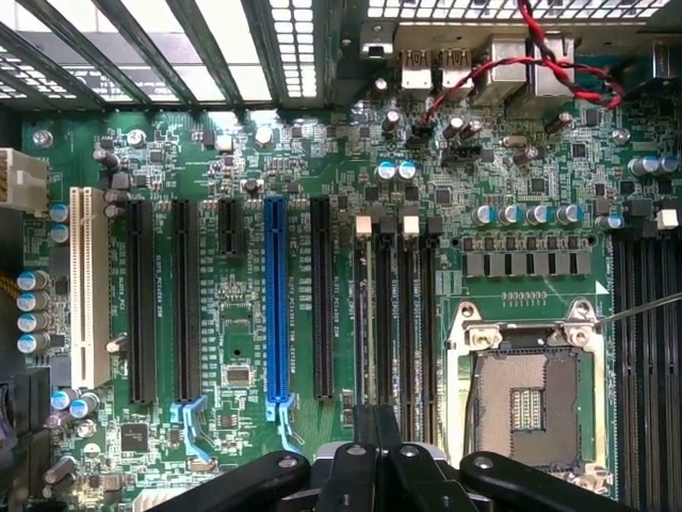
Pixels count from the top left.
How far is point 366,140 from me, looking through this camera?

7.8 in

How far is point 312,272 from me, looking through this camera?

7.6 in

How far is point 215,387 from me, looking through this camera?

7.6 in

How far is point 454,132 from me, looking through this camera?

7.5 in

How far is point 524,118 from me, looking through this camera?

7.9 in

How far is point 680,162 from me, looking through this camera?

7.9 in

